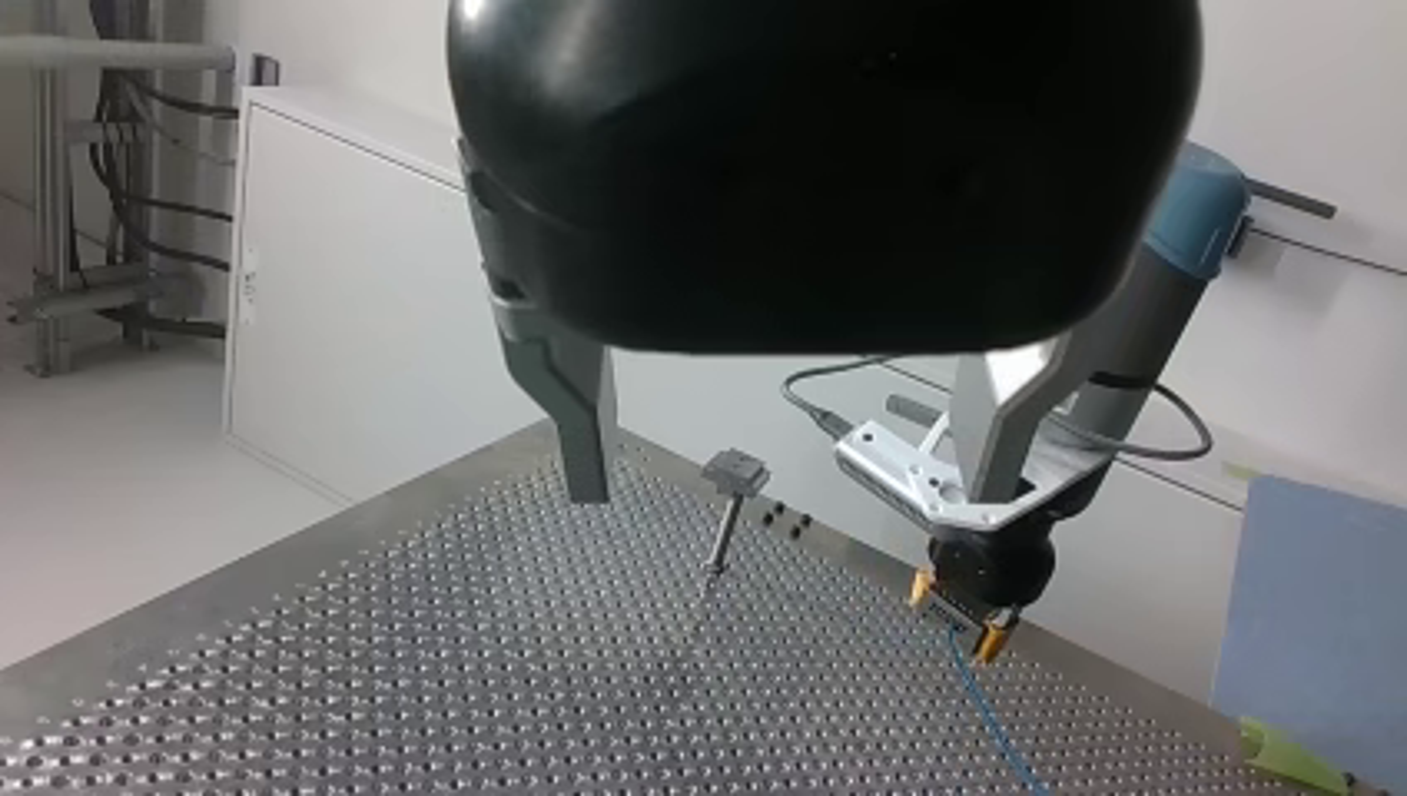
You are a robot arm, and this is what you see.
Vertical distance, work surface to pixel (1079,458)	26 cm.
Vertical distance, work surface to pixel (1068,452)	26 cm.
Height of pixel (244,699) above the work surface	0 cm.
